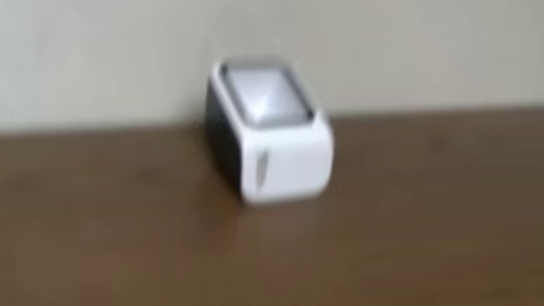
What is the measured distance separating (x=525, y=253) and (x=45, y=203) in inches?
15.69

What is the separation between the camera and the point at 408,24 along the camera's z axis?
71.4cm

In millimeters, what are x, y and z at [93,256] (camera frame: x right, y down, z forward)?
(-128, 75, 441)

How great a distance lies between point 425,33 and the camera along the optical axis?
28.72 inches

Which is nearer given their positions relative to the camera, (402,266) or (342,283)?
(342,283)

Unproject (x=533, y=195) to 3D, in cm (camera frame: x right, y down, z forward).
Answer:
(25.8, 4.3, 63.0)

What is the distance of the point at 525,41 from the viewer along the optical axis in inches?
31.39

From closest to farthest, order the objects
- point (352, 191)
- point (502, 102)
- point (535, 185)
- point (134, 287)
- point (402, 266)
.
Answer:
point (134, 287) → point (402, 266) → point (352, 191) → point (535, 185) → point (502, 102)

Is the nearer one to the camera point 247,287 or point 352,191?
point 247,287

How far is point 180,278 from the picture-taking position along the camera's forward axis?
43.5cm

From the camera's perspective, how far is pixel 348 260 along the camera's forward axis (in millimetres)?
483

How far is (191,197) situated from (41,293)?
6.58 inches

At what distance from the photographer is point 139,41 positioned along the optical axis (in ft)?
1.97

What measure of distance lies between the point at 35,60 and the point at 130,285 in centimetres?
25.8

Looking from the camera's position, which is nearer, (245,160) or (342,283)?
(342,283)

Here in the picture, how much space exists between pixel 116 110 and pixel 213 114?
0.11 meters

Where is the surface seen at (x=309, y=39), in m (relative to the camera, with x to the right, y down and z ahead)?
(0.039, -0.119, 0.673)

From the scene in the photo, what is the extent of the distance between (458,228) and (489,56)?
313 millimetres

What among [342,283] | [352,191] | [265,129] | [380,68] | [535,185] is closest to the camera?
[342,283]

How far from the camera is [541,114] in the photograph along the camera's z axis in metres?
0.84

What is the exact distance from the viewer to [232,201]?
536 millimetres

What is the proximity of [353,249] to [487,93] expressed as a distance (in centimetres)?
40.7

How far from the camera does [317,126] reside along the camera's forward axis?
54.7 cm
